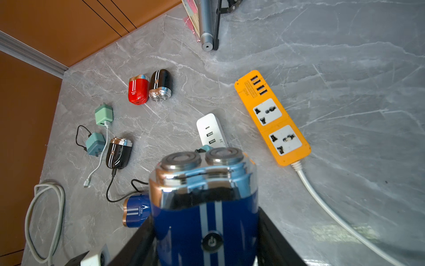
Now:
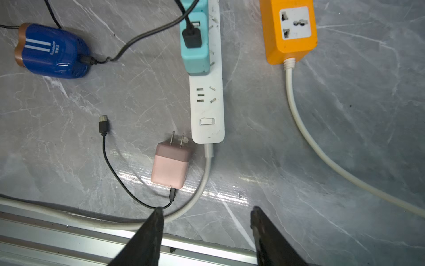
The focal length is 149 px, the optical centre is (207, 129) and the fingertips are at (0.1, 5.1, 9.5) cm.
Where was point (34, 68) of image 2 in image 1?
[131, 225]
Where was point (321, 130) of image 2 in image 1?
[366, 217]
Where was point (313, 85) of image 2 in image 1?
[332, 173]
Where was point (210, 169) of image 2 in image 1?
out of view
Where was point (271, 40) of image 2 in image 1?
[272, 155]
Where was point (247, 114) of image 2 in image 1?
[280, 219]
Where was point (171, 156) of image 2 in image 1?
out of view
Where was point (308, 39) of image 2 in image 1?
[301, 148]
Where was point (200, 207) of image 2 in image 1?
out of view
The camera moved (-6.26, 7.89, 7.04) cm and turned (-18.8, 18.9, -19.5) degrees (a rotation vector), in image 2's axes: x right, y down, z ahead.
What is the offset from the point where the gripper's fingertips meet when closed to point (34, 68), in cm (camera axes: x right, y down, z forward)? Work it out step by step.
Same point in image 1: (131, 225)
Lens distortion: small, but non-square pixels can throw off triangulation
Depth by eye ≈ 17.9 cm
Right of the camera ≈ -20.9 cm
Down from the camera ≈ -6.8 cm
Offset = (right, down, depth) - fingertips = (-20.9, -6.8, 17.9) - (0.1, 5.1, 9.5) = (-21.0, -11.9, 8.4) cm
Would closing now pinch that exact spot? no
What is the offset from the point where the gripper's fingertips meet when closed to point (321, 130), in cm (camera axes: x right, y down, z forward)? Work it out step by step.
Same point in image 1: (366, 217)
Lens distortion: small
Without the rotation = (366, 217) rotated by (18.8, -18.9, 19.5) degrees = (256, 176)
Parallax in x = 256 - 321 = -65 px
Pixels from centre = 256 - 207 = 49 px
Depth = (focal length * move right - pixels from centre * move ahead) / parallax = (149 * (-6.26) - 49 * 7.04) / (-65) = (-932.74 - 344.96) / (-65) = -1277.7 / (-65) = 19.7 cm
Right of the camera = (x - centre x) * depth / focal length = (321 - 207) * 19.7 / 149 = 15.1 cm
Down from the camera = (y - centre y) * depth / focal length = (130 - 129) * 19.7 / 149 = 0.1 cm
Offset = (right, down, depth) - fingertips = (15.1, 0.1, 19.7) - (0.1, 5.1, 9.5) = (15.0, -5.0, 10.2) cm
Would closing now pinch that exact spot? no
